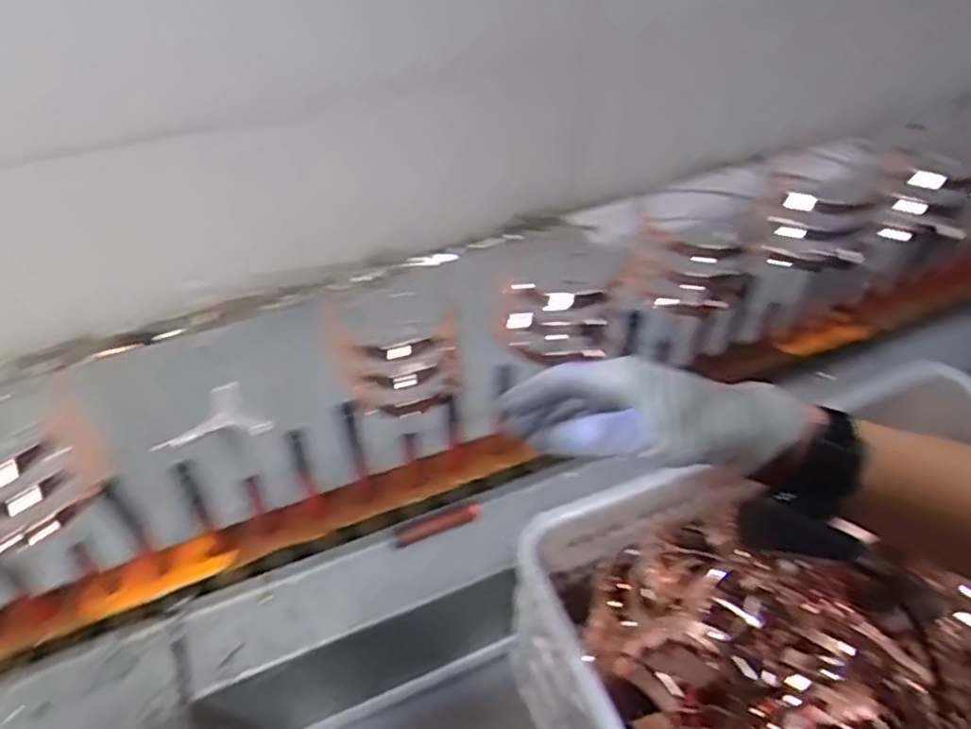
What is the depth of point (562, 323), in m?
0.604
